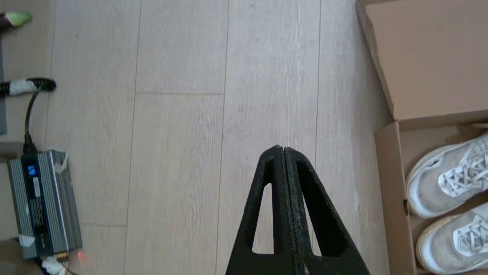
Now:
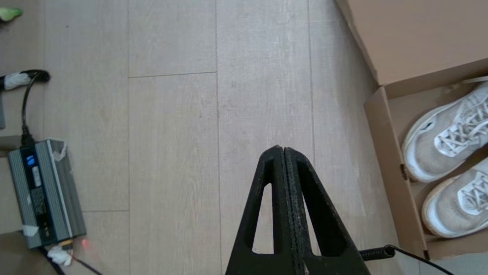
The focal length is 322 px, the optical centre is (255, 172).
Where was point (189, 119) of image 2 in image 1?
[194, 140]
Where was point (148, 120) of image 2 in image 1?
[152, 137]
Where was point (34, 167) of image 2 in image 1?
[35, 178]
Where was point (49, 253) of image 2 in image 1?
[44, 264]
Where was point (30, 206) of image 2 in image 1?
[28, 216]
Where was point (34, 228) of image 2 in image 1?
[31, 239]
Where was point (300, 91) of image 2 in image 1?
[305, 121]
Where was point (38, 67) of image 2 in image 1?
[44, 75]
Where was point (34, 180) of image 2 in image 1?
[33, 191]
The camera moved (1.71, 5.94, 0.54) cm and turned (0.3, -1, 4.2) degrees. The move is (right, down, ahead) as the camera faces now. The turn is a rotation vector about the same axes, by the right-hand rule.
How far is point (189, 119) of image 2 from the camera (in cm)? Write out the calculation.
Same point in image 1: (194, 140)
Lens distortion: small
With the camera's turn undone = (194, 140) rotated by (-0.3, 1, -4.2) degrees = (198, 146)
Shift in y = 146 - 119 = 27 px
Pixels from centre = 146 - 172 = -26 px
Depth = (focal length * move down - pixels from centre * move ahead) / shift = (322 * 5.94 - (-26) * 0.54) / 27 = (1912.68 - (-14.04)) / 27 = 1926.72 / 27 = 71.4 cm
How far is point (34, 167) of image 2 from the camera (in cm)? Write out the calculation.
Same point in image 1: (35, 178)
Lens distortion: small
With the camera's turn undone = (35, 178) rotated by (-0.3, 1, -4.2) degrees = (44, 195)
Shift in y = 195 - 167 = 28 px
Pixels from centre = 195 - 172 = 23 px
Depth = (focal length * move down - pixels from centre * move ahead) / shift = (322 * 5.94 - 23 * 0.54) / 28 = (1912.68 - 12.42) / 28 = 1900.26 / 28 = 67.9 cm
